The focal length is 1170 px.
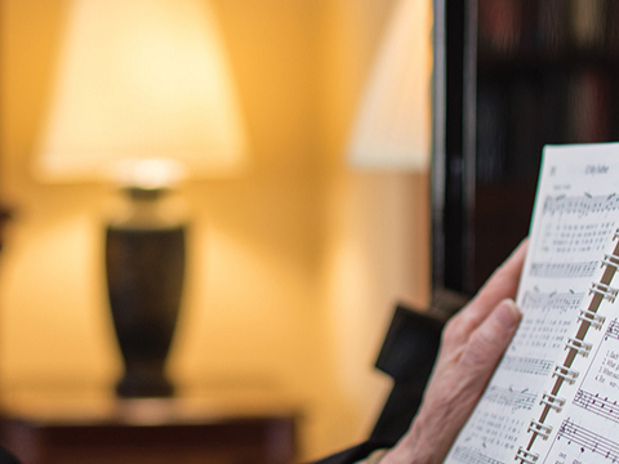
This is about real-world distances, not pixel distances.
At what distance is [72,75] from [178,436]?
0.85 metres

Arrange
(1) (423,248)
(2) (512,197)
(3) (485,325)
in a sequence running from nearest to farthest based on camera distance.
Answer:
(3) (485,325), (2) (512,197), (1) (423,248)

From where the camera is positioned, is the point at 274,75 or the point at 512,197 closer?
the point at 512,197

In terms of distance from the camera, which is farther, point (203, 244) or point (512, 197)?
point (203, 244)

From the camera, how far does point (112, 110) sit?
2.59m

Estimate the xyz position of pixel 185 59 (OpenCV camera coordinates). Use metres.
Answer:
(-0.28, -0.39, 2.63)

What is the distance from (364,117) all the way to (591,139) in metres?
1.13

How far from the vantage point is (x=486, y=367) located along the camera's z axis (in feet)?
2.80

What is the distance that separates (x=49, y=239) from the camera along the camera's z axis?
10.0 ft

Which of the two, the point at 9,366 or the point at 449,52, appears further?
the point at 9,366

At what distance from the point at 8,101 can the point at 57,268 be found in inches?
18.4

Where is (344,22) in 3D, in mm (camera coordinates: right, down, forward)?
(84, -514, 2912)

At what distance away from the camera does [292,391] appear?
325 cm

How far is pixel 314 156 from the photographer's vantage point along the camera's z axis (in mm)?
3202

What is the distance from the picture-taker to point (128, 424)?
8.48ft

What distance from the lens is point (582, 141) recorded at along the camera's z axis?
101 centimetres

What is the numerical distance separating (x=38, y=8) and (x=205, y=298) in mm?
902

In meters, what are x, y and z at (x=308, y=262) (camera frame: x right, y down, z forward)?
(-0.01, 0.08, 3.24)

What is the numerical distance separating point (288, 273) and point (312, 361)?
249mm

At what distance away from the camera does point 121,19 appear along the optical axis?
2.60m

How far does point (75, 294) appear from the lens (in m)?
3.09

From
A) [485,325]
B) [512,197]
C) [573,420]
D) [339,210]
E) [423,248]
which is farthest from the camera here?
[339,210]

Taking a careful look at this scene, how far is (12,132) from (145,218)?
57 centimetres
